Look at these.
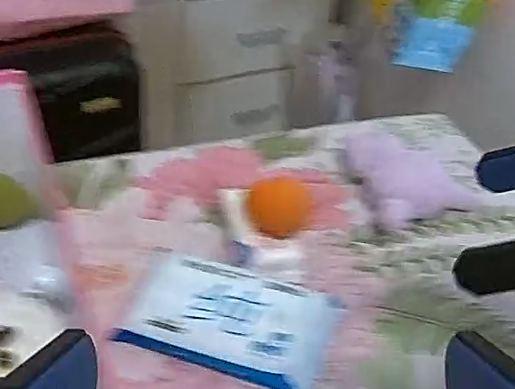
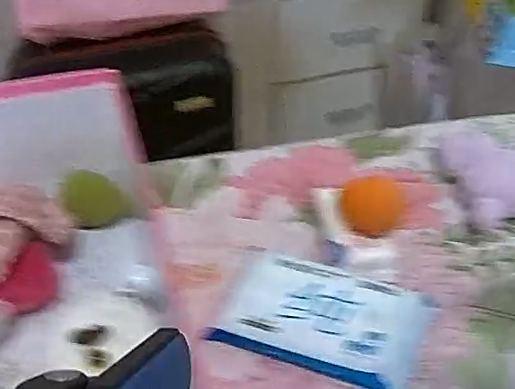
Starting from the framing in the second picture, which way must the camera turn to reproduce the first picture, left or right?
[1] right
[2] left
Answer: [1]
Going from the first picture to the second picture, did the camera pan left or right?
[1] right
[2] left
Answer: [2]
